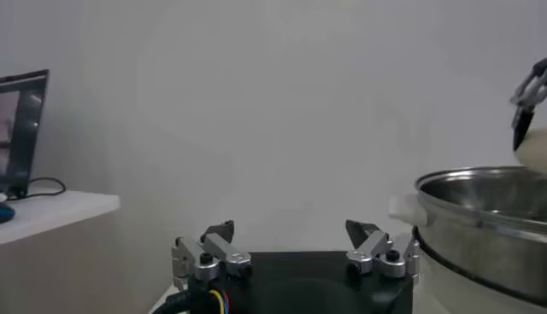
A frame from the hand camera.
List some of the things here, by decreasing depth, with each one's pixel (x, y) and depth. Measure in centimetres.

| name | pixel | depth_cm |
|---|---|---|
| black monitor | [22, 96] | 59.8 |
| black computer mouse | [7, 213] | 35.6 |
| stainless steel pot | [490, 223] | 25.6 |

